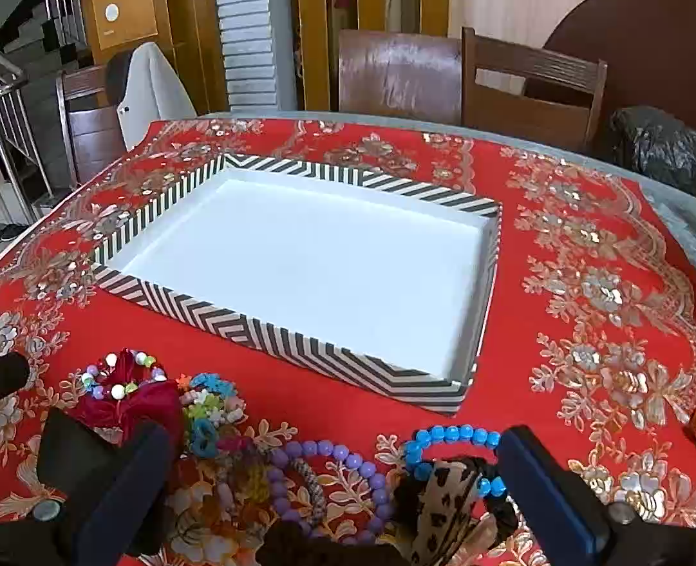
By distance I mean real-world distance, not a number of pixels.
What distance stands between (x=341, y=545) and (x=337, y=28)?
4.158 feet

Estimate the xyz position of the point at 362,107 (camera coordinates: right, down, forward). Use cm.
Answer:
(4.6, -50.8, 105.9)

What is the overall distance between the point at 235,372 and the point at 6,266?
388 millimetres

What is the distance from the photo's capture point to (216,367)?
263 mm

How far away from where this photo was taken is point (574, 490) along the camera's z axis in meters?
0.070

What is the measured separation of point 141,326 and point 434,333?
23.3cm

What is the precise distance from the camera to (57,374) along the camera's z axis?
0.819 feet

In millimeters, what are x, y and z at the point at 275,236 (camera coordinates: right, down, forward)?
(-70, -45, 376)

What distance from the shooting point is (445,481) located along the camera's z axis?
0.153 metres

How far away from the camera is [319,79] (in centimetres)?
109.7

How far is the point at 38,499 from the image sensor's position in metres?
0.170

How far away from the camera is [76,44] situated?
2.460 metres

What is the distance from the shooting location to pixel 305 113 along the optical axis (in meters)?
0.697

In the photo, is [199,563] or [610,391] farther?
[610,391]

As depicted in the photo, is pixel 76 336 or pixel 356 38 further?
pixel 356 38

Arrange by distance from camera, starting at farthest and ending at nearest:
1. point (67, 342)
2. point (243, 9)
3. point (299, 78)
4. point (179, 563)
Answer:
point (299, 78)
point (243, 9)
point (67, 342)
point (179, 563)

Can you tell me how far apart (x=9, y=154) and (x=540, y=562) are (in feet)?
8.625

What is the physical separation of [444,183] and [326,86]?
822 millimetres

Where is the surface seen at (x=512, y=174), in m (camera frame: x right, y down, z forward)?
(0.230, -0.155, 0.505)

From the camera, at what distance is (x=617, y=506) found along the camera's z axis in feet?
0.199

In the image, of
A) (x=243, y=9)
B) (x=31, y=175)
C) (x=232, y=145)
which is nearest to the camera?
(x=232, y=145)

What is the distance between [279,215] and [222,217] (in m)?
0.064
